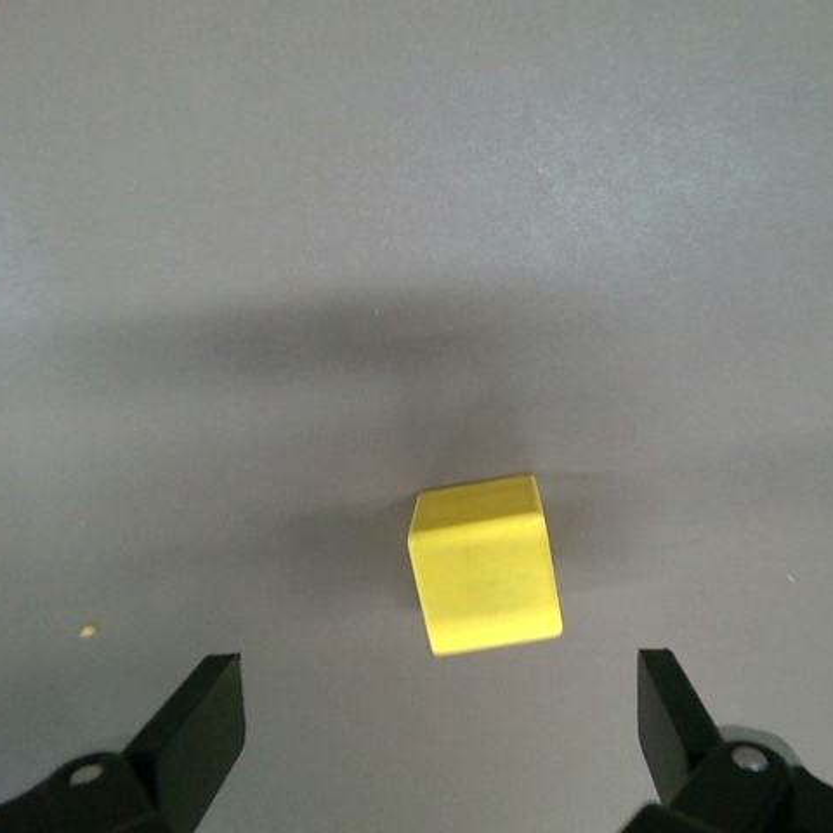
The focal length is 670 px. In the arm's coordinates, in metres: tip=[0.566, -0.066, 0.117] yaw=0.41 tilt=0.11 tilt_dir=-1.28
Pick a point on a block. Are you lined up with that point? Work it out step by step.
Block: pixel (485, 564)
Going straight down, the gripper lands at: (455, 532)
Error right in the picture ≈ 0.011 m
Error up in the picture ≈ -0.012 m
Picture right, in the arm's axes = (cos(yaw), sin(yaw)) = (cos(0.41), sin(0.41)) = (0.917, 0.399)
Picture up, in the arm's axes = (-sin(yaw), cos(yaw)) = (-0.399, 0.917)
Move = error right * picture right + error up * picture up = 0.011 * (0.917, 0.399) + (-0.012) * (-0.399, 0.917) = (0.015, -0.007) m
Goal = tip + move = (0.566, -0.066) + (0.015, -0.007) = (0.581, -0.073) m
Distance to move = sqrt(0.015^2 + (-0.007)^2) = 0.017 m
Lined up (within 0.02 m)? 0.017 < 0.02, so yes
